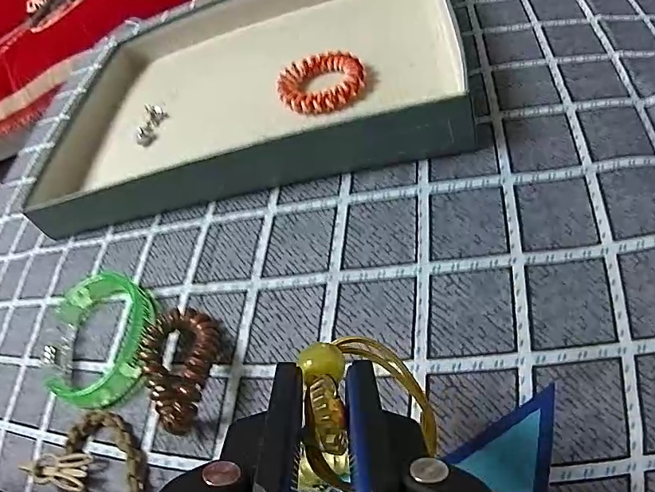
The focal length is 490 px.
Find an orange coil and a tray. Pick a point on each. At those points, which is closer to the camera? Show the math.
Orange coil: at (303, 72), depth: about 29.5 cm
Tray: at (210, 64), depth: about 36.8 cm
Comparison: 29.5 < 36.8
Closer: orange coil
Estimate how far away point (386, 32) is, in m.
0.311
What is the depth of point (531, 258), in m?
0.186
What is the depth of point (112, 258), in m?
0.280
